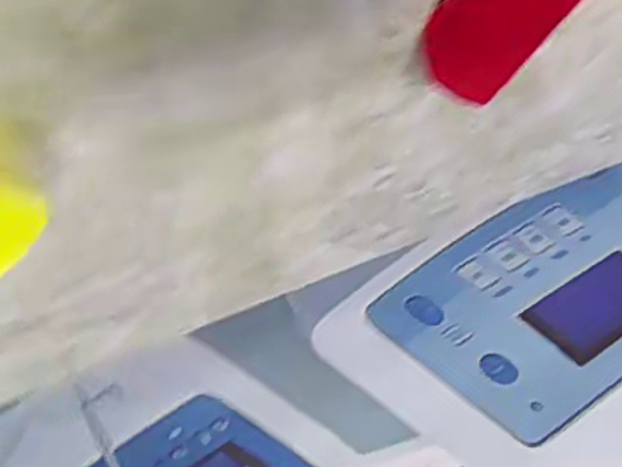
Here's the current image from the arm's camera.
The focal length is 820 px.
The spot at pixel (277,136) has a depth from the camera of 31.9 cm.
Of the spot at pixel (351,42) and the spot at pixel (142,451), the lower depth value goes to the spot at pixel (351,42).
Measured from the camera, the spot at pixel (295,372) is 56.7 cm away.
